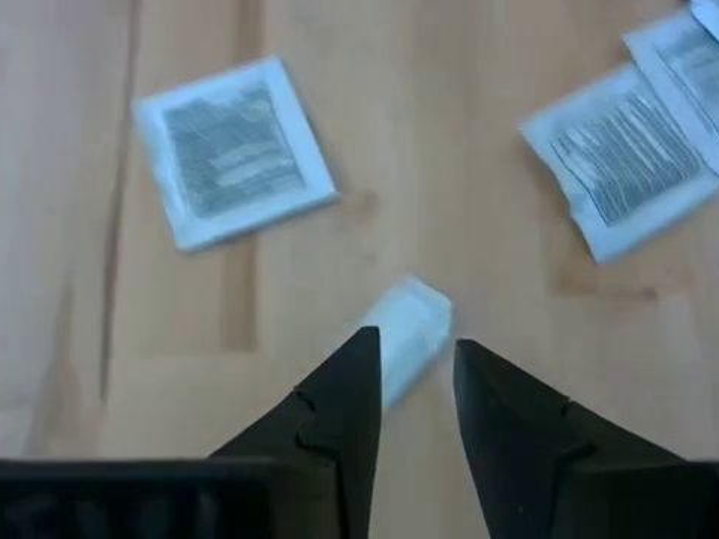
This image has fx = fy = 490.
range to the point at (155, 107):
16.2 centimeters
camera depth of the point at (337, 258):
14.8 centimeters
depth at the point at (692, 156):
15.2 centimeters
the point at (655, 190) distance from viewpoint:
14.9 centimeters
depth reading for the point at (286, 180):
15.4 centimeters
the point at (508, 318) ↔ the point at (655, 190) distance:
6.3 centimeters
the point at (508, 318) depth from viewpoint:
14.2 centimeters
